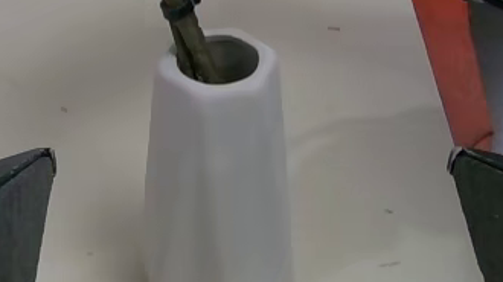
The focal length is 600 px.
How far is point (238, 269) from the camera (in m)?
0.247
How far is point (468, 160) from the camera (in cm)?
9.8
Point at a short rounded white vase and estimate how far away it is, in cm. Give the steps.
Position in the image: (218, 230)
Edge pixels: (146, 192), (286, 185)
Apparent size = √((286 − 146)² + (192 − 185)²) = 140 px
Actual size ≈ 5.5 cm
Distance from the camera = focal length × actual size ÷ apparent size = 600 × 5.5 ÷ 140 = 23.6 cm
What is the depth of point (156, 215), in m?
0.234
